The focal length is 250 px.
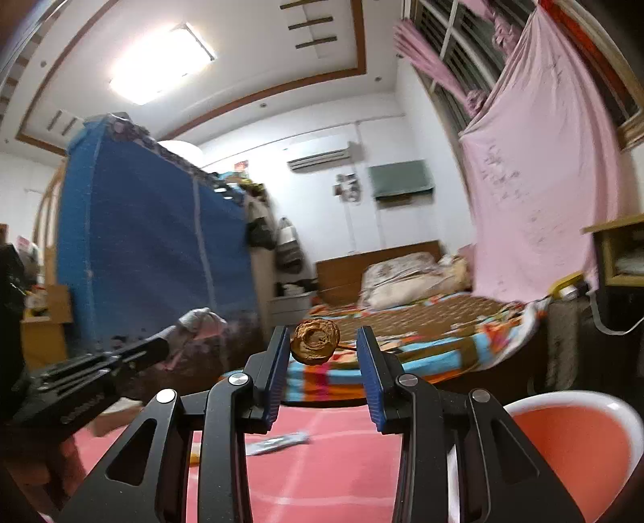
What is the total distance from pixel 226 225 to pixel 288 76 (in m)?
2.214

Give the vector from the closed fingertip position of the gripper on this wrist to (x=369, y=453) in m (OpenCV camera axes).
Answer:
(0.049, 0.148, 0.065)

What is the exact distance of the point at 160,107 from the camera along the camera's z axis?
2.368 meters

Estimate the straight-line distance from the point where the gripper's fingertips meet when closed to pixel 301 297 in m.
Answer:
2.220

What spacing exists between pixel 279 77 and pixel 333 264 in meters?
2.467

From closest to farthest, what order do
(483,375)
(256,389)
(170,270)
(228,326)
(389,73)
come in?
(256,389) < (483,375) < (170,270) < (228,326) < (389,73)

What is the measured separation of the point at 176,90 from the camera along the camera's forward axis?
7.170ft

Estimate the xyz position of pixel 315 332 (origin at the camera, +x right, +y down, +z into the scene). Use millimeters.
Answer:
(-2, 32, 122)

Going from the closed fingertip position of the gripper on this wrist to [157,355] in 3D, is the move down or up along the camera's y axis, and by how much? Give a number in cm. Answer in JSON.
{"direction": "down", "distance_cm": 2.6}

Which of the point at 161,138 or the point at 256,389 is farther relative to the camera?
the point at 161,138

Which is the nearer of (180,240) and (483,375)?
(483,375)

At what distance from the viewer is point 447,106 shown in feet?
5.197

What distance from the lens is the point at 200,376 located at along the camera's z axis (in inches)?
42.57

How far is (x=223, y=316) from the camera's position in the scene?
1444mm

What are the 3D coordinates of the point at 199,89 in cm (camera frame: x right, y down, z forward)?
(-154.5, -231.5, 230.7)

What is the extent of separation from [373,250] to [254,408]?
8.780 feet

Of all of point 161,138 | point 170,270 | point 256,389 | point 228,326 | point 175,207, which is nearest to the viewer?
point 256,389

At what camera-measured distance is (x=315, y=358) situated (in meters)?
0.112

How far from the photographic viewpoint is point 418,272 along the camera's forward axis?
2.015 meters

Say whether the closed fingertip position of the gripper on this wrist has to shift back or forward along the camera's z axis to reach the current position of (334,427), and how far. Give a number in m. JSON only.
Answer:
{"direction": "forward", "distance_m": 0.130}

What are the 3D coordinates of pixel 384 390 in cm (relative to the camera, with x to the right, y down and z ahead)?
(2.1, 3.9, 7.0)

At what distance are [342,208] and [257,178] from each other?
1.172 m

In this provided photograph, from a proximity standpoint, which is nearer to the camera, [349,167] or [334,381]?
[334,381]

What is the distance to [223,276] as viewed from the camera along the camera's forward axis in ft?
5.091

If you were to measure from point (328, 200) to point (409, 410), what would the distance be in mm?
2833

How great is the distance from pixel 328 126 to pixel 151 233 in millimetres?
2631

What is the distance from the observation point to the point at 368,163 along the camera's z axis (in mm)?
2706
